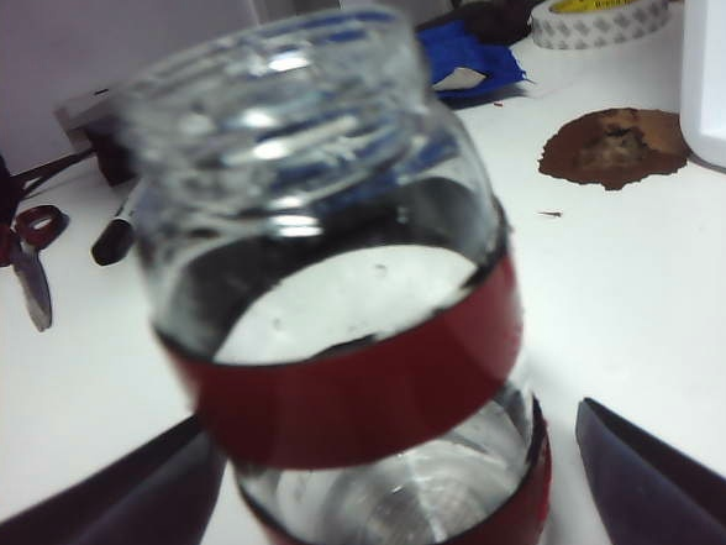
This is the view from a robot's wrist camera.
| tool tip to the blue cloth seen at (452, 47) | 372 millimetres |
